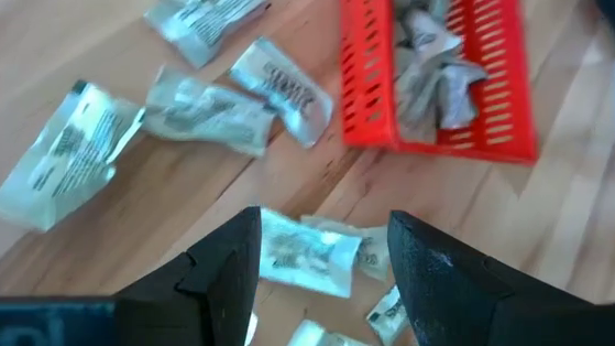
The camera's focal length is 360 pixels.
I'm trying to figure out if the spot at pixel (324, 295) or the spot at pixel (333, 3) is closer to the camera. Which?
A) the spot at pixel (324, 295) B) the spot at pixel (333, 3)
Answer: A
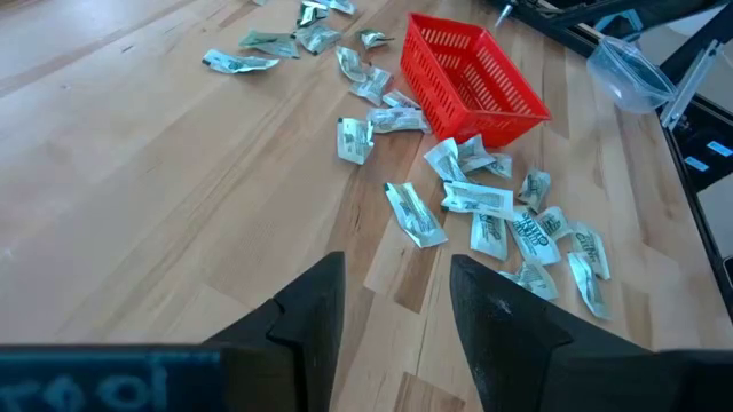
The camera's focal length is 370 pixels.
I'm trying to figure out if the spot at pixel (221, 158) or the spot at pixel (668, 262) is closer to the camera. Which?
A) the spot at pixel (221, 158) B) the spot at pixel (668, 262)
Answer: A
